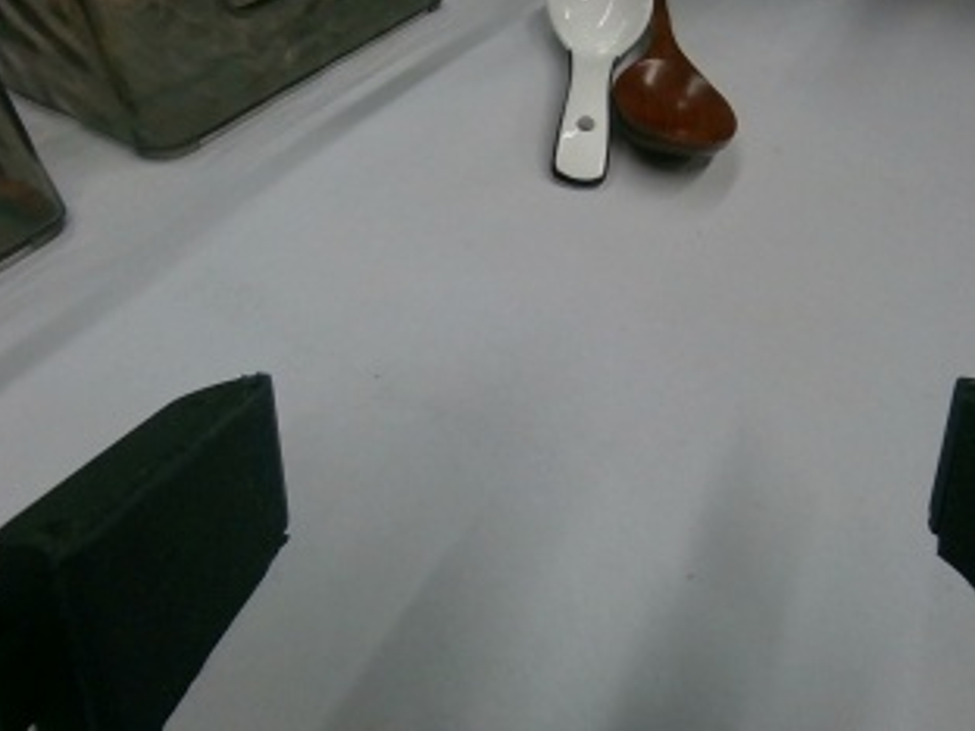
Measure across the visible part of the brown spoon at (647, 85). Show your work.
Real size ~ 2.9 cm
Endpoints: (615, 103), (690, 63)
Apparent size = sqrt((690 - 615)**2 + (103 - 63)**2) = 85 px
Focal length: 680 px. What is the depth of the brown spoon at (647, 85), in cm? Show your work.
Distance from the camera = focal length * real size / apparent size = 680 * 2.9 / 85 = 23.2 cm
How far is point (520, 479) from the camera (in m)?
0.145
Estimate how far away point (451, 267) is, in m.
0.184
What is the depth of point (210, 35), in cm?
19.2
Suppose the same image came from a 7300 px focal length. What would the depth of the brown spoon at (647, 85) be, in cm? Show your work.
Distance from the camera = focal length * real size / apparent size = 7300 * 2.9 / 85 = 249.1 cm
